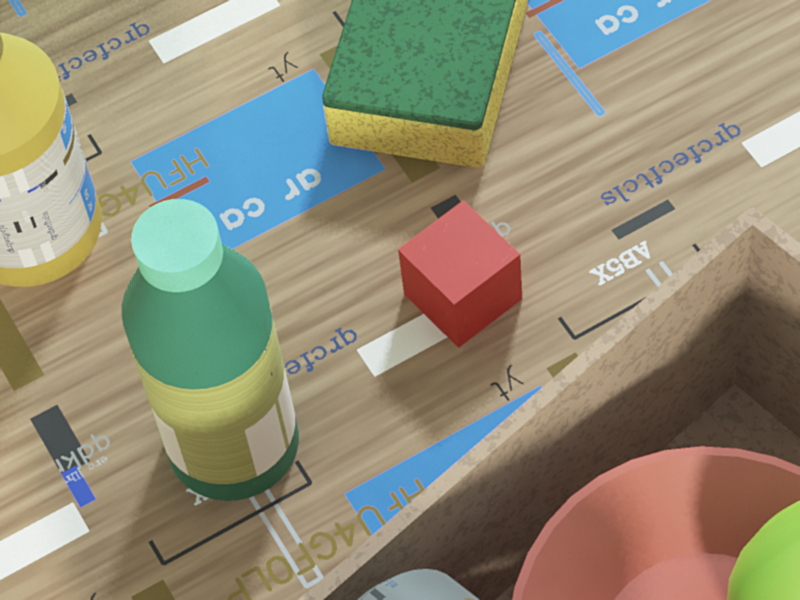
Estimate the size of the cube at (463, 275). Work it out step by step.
True size ≈ 4.8 cm
Endpoints: (427, 228), (496, 318)
Apparent size = √((496 − 427)² + (318 − 228)²) = 113 px
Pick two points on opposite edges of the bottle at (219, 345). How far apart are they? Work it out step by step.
True size ≈ 5.2 cm
Endpoints: (139, 372), (274, 327)
Apparent size = √((274 − 139)² + (372 − 327)²) = 142 px
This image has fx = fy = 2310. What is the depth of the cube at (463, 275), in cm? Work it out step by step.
Depth = focal length × true size ÷ apparent size = 2310 × 4.8 ÷ 113 = 98.1 cm
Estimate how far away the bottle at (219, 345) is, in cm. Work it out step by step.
Depth = focal length × true size ÷ apparent size = 2310 × 5.2 ÷ 142 = 84.6 cm
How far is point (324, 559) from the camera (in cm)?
89.8
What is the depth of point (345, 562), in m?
0.765
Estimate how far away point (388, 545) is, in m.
0.769
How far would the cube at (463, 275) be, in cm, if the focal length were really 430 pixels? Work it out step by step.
Depth = focal length × true size ÷ apparent size = 430 × 4.8 ÷ 113 = 18.3 cm
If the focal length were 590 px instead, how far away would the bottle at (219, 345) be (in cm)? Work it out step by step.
Depth = focal length × true size ÷ apparent size = 590 × 5.2 ÷ 142 = 21.6 cm
